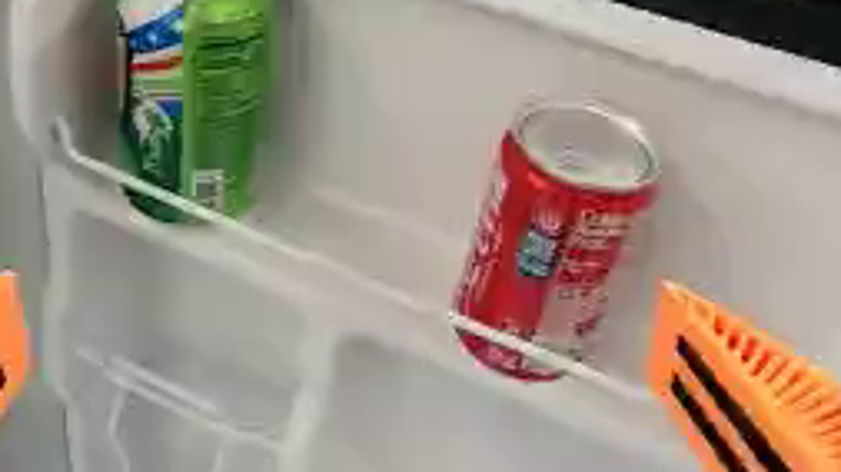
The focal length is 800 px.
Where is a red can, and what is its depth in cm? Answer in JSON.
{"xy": [570, 191], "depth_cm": 26.5}
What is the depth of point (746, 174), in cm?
29.8
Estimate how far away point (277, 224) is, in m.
0.369
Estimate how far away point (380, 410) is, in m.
0.394
